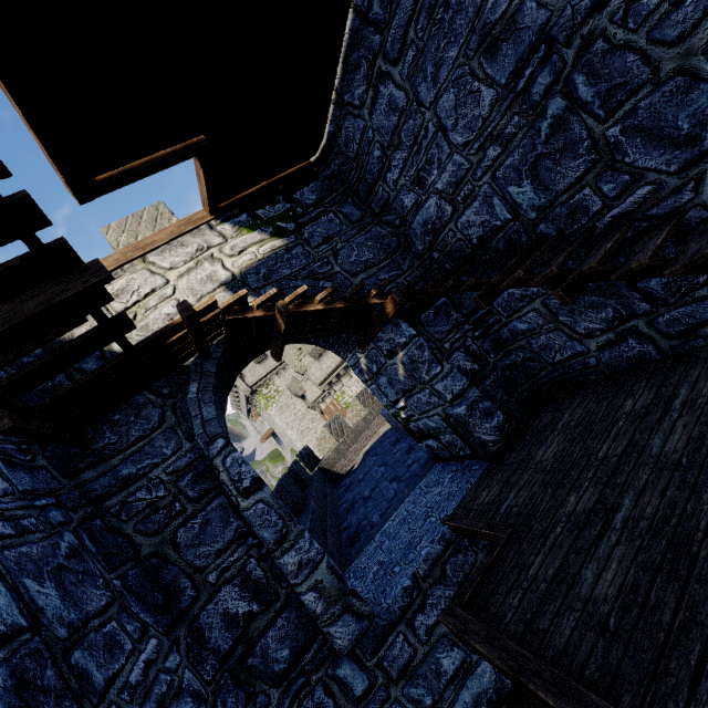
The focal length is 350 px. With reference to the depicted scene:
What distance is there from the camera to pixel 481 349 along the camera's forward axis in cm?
617

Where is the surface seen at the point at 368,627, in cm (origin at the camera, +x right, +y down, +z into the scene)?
(18, 337, 436)

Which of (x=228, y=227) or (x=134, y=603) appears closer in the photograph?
(x=134, y=603)

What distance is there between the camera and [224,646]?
391 centimetres

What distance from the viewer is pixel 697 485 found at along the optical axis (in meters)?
2.70

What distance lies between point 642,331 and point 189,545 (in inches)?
240

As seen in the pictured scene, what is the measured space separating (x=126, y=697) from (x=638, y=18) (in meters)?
6.55

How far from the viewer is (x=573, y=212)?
415 centimetres

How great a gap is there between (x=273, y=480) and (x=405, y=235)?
194 feet

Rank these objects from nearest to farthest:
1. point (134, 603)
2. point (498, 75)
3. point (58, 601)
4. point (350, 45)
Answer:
1. point (58, 601)
2. point (134, 603)
3. point (498, 75)
4. point (350, 45)

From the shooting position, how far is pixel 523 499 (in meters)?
4.18

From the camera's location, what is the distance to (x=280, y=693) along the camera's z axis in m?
3.94

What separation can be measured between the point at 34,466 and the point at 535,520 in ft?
17.5

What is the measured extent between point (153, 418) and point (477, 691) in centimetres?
537

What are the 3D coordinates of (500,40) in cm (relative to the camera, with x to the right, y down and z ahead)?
(151, -324, 366)

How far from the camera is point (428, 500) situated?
6191 millimetres

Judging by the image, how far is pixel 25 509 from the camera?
309cm

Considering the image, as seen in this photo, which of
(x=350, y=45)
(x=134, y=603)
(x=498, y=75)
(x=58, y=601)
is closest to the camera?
(x=58, y=601)

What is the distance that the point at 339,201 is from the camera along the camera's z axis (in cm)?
644

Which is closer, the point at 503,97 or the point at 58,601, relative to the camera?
the point at 58,601

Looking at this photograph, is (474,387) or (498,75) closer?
(498,75)

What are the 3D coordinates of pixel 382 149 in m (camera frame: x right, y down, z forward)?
(0.44, -3.20, 5.56)

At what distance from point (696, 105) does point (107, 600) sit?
6645 millimetres
